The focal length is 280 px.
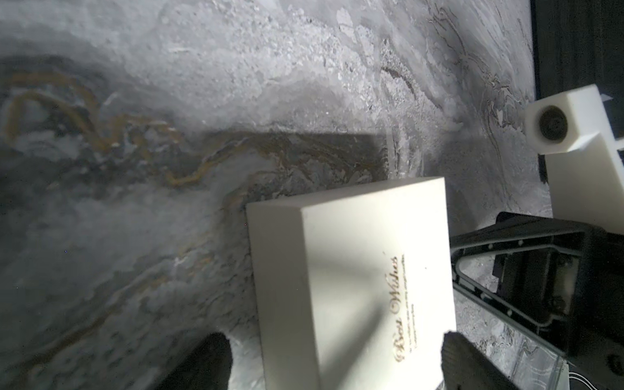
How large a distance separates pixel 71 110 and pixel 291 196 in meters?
0.070

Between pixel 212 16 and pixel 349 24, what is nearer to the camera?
pixel 212 16

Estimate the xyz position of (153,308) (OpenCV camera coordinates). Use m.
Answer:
(-0.047, 0.032, 0.088)

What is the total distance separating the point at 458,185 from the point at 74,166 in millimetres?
236

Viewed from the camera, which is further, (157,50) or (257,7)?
(257,7)

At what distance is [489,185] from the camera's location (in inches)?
10.74

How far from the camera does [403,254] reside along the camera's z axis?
4.35 inches

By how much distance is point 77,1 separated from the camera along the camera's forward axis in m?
0.079

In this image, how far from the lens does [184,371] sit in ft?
0.259

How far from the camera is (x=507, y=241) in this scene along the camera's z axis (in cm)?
15.7

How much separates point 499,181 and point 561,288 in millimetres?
171

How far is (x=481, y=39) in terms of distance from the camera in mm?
265

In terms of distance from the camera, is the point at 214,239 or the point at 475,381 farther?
the point at 214,239

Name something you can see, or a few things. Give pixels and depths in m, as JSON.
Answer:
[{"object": "white sleeve", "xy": [353, 268], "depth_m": 0.094}]

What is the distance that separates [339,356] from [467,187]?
8.06 inches

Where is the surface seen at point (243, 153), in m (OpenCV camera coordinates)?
(-0.025, -0.014, 0.106)

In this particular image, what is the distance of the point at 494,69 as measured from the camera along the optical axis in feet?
0.955

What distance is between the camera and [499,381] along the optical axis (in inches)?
2.58
